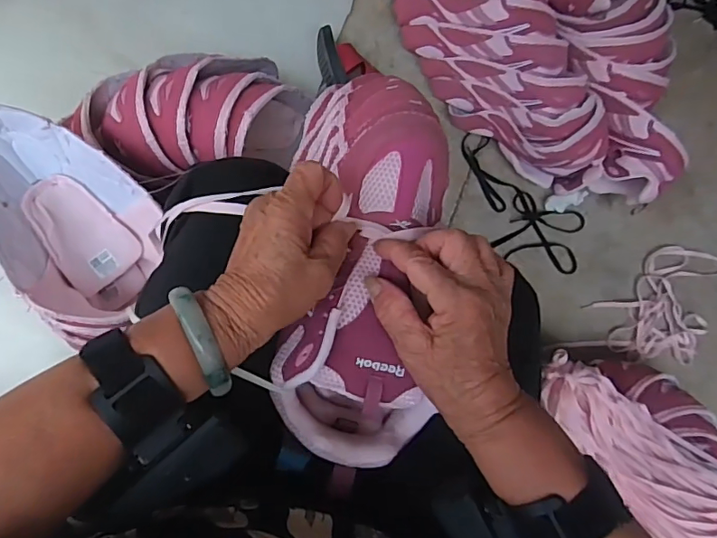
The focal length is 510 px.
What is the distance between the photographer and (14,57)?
2.173ft

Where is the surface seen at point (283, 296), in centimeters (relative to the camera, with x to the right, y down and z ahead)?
(-4.4, 1.5, 28.5)

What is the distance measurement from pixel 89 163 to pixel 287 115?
25.9 centimetres

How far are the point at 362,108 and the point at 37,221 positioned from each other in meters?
0.356

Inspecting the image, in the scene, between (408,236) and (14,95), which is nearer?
(408,236)

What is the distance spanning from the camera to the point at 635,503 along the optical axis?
0.701 metres

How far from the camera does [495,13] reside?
0.704 metres

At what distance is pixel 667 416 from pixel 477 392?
58.6 centimetres

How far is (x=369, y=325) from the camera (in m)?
0.339

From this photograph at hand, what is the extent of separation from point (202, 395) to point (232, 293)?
0.059m

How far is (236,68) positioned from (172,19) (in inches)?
8.97

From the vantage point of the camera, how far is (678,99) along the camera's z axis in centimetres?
93.4

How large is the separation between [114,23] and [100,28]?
0.87 inches

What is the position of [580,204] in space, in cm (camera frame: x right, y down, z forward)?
(36.4, -11.1, 87.7)

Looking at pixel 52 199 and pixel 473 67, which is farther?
pixel 473 67

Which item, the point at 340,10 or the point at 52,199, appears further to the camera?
the point at 340,10

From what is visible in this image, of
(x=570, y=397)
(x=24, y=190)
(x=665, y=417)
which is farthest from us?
(x=665, y=417)

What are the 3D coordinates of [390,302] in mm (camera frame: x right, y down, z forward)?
(18, 20, 325)

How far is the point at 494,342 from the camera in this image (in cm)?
31.2

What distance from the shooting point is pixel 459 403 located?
12.03 inches

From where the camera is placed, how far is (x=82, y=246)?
1.732 feet

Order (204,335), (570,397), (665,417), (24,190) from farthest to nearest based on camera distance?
(665,417) > (570,397) > (24,190) > (204,335)

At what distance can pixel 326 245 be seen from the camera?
31.2 centimetres
